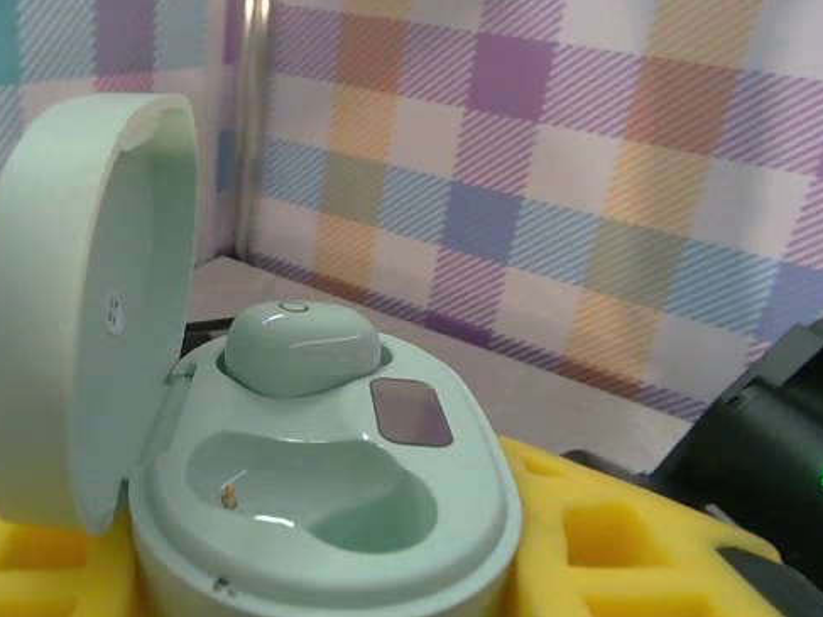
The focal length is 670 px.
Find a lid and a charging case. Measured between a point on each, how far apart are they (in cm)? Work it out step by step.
Lid: pixel (38, 345), depth ≈ 5.0 cm
Charging case: pixel (357, 504), depth ≈ 6.6 cm
Gap across the image ≈ 3.1 cm
Depth gap = 6.6 − 5.0 = 1.6 cm
Total distance = √(gap across the image² + depth gap²) = √(3.1² + 1.6²) = 3.5 cm
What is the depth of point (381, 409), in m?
0.08
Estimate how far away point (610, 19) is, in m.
0.68
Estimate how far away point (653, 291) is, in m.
0.73
